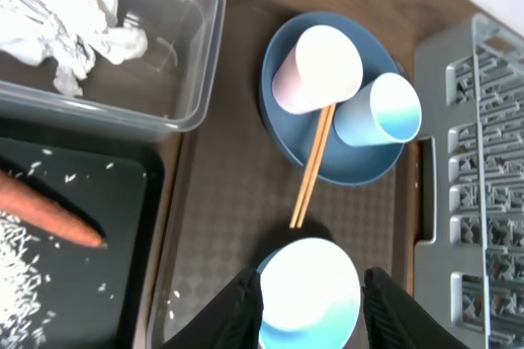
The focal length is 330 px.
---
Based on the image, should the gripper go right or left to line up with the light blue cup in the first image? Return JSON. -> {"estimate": "right"}
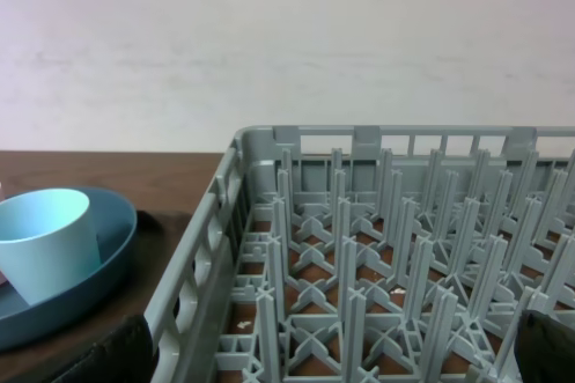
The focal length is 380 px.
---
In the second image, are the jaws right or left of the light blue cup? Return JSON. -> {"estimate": "right"}
